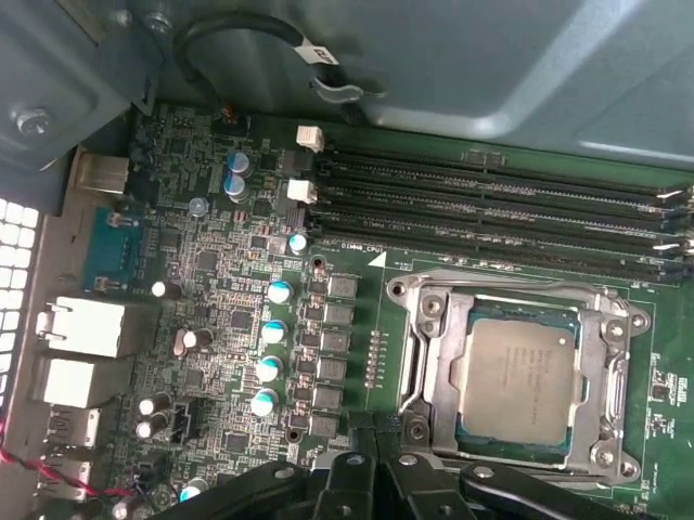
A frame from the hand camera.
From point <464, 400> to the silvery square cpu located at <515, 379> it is 2.0 centimetres.
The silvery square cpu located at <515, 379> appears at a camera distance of 15.8 centimetres.
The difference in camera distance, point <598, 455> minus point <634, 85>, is 3.2 centimetres.
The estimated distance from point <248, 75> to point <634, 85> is 12.3 centimetres.
